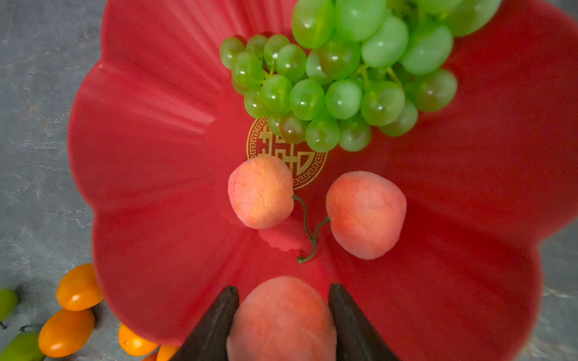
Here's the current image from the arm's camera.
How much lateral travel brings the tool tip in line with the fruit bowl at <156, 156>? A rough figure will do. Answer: left: 92 millimetres
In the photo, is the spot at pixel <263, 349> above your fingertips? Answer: no
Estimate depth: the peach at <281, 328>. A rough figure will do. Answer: 73 millimetres
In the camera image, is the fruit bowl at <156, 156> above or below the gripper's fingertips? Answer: above
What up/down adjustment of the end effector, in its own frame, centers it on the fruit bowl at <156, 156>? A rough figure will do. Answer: up: 36 millimetres
